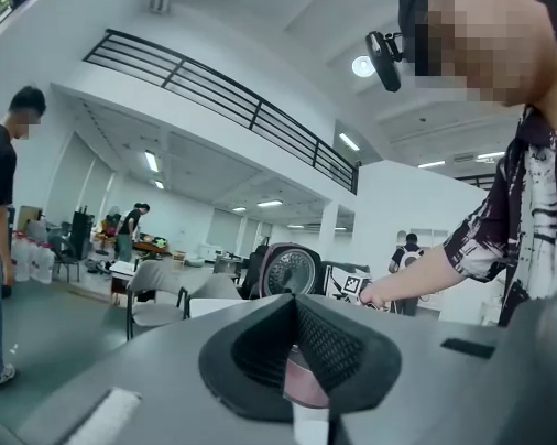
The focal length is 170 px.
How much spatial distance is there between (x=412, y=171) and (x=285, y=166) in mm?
2795

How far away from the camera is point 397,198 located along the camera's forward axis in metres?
3.088

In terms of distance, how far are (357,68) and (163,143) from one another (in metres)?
4.232

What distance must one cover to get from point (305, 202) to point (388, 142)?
4539 mm

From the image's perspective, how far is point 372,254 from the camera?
10.789 ft

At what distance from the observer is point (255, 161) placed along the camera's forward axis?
2506 mm

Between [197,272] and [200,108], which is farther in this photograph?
[197,272]

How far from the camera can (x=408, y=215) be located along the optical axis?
2.799 meters

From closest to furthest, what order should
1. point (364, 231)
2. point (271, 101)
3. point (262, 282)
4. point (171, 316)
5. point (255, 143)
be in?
point (262, 282) → point (171, 316) → point (255, 143) → point (271, 101) → point (364, 231)

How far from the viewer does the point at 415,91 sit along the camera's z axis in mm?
3132

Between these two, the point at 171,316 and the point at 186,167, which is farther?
the point at 186,167

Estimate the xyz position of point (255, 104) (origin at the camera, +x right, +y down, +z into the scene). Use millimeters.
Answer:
(-449, -2198, 2682)

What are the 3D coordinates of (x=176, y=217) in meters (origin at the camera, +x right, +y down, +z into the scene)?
(-4.191, -0.167, 6.342)

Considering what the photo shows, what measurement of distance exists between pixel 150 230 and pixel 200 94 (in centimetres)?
585.4

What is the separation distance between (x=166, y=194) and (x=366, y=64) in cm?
767.3

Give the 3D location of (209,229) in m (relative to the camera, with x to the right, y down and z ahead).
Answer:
(-2.973, 0.325, 6.981)

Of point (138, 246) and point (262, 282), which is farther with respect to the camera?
point (138, 246)

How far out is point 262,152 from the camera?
2565mm

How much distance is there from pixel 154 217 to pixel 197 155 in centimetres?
434.1

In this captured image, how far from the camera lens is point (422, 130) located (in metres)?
4.276

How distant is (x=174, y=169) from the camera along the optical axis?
13.437 ft

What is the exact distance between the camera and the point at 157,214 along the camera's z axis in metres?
5.934

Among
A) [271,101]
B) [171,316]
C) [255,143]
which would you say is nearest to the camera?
[171,316]
